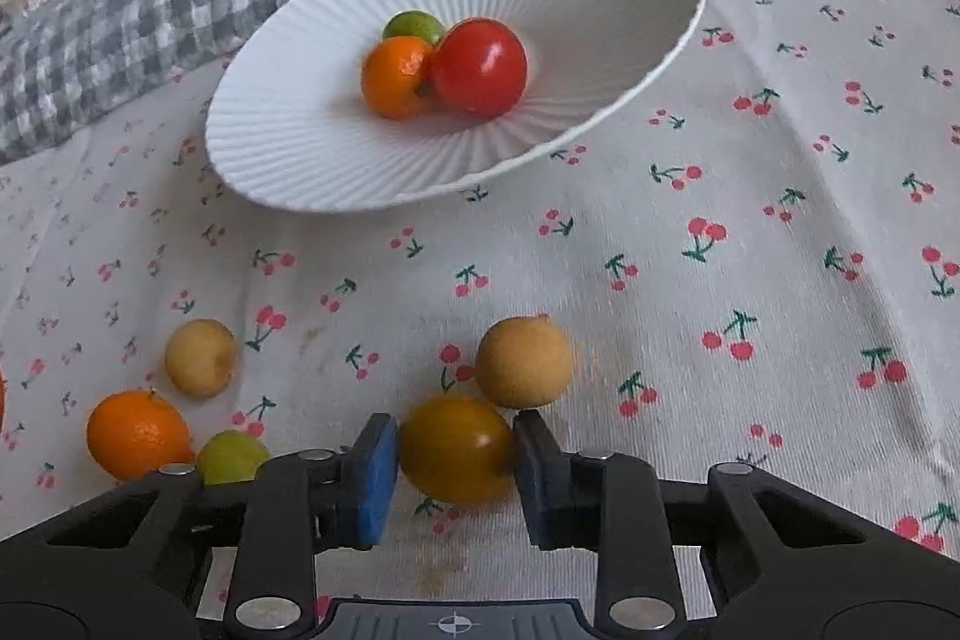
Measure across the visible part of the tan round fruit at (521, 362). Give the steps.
Physical size: about 2.6 cm
Endpoints: (474, 366), (574, 359)
Apparent size = sqrt((574 - 474)^2 + (366 - 359)^2) = 100 px
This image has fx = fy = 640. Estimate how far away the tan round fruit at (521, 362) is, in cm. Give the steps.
Depth = focal length * physical size / apparent size = 640 * 2.6 / 100 = 16.6 cm
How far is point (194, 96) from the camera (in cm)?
36.9
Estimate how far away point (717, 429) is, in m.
0.152
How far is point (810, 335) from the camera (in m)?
0.157
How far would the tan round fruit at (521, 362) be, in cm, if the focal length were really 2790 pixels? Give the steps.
Depth = focal length * physical size / apparent size = 2790 * 2.6 / 100 = 72.5 cm
